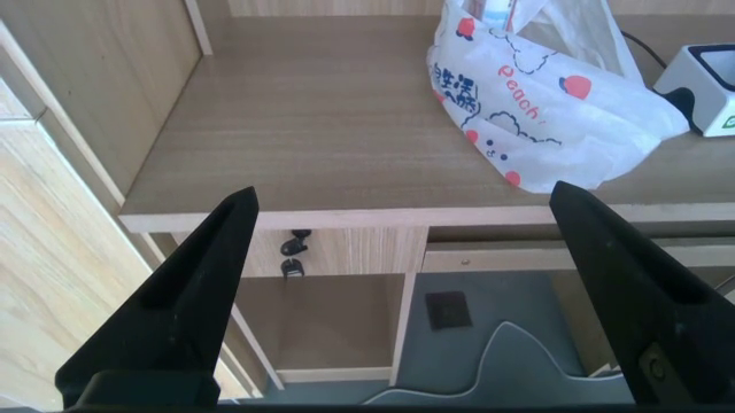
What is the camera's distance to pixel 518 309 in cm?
109.6

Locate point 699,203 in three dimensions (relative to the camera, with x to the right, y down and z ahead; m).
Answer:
(0.356, -0.015, 0.406)

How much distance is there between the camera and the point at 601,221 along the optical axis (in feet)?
0.334

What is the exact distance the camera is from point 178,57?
0.503m

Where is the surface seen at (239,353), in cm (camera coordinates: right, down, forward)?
(-24.6, 26.4, 73.4)

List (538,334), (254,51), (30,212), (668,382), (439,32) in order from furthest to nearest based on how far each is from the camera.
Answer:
(538,334)
(254,51)
(439,32)
(30,212)
(668,382)

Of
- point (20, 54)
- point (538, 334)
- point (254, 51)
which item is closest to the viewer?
point (20, 54)

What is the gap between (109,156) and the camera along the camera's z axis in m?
0.363

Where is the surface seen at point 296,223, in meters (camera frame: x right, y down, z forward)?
(-0.071, 0.006, 0.386)

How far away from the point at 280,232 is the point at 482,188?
0.222 m

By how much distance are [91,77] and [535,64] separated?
0.421 meters

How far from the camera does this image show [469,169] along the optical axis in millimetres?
425

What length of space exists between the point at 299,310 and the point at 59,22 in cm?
74.1

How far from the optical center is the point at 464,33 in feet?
1.371

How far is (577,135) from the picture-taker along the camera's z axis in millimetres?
371

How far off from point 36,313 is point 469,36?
2.146 ft

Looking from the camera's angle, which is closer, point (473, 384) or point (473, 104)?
point (473, 104)

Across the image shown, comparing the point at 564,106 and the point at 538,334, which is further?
the point at 538,334

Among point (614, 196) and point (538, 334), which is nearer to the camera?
point (614, 196)

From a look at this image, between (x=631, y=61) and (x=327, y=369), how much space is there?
78.5 centimetres

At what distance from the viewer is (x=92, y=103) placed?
0.338 meters

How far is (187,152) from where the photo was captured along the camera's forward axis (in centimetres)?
43.2

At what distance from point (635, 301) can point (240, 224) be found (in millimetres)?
104
